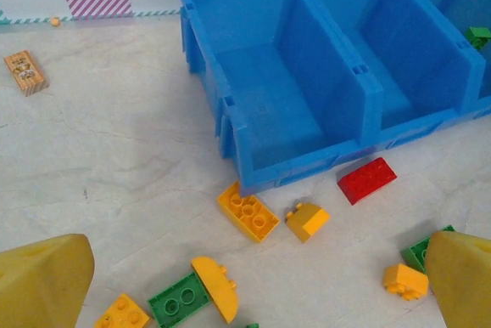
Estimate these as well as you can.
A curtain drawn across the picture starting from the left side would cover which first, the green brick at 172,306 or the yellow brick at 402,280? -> the green brick
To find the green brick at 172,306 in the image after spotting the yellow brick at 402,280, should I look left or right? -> left
